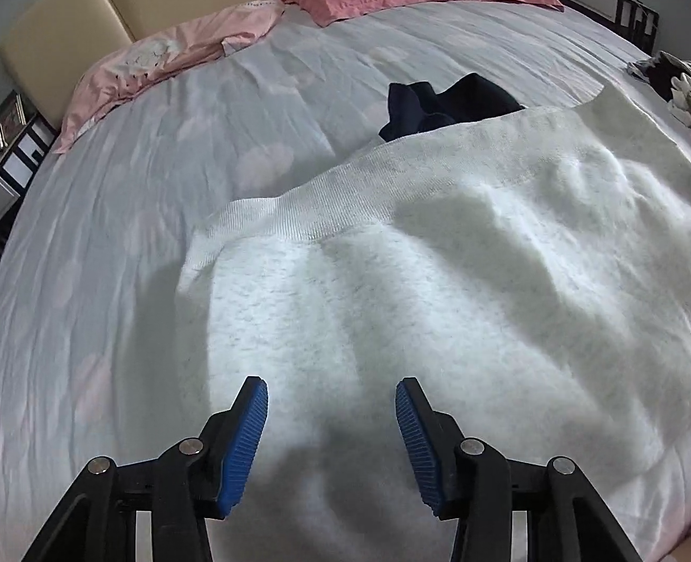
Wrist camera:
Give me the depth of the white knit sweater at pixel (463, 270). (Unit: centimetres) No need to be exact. 17
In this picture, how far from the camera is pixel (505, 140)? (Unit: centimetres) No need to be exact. 21
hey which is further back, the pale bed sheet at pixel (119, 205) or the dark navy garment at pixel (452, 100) pale bed sheet
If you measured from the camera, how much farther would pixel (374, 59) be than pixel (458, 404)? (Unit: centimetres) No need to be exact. 25
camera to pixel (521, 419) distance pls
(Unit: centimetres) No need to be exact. 12
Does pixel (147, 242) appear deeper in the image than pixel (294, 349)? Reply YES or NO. YES
